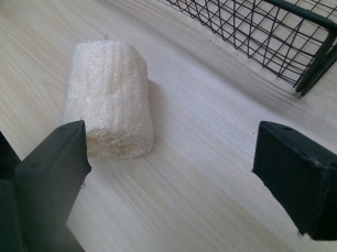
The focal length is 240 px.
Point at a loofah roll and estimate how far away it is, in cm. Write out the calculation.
Position in the image: (111, 98)
Edges: (65, 104), (148, 96)
Size in pixels = sqrt((148 - 65)^2 + (104 - 96)^2) = 83 px
Actual size: about 5.8 cm
Distance = focal length * actual size / size in pixels = 240 * 5.8 / 83 = 16.8 cm
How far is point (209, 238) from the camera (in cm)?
16.4
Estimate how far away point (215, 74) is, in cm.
19.7
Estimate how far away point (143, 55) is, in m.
0.225
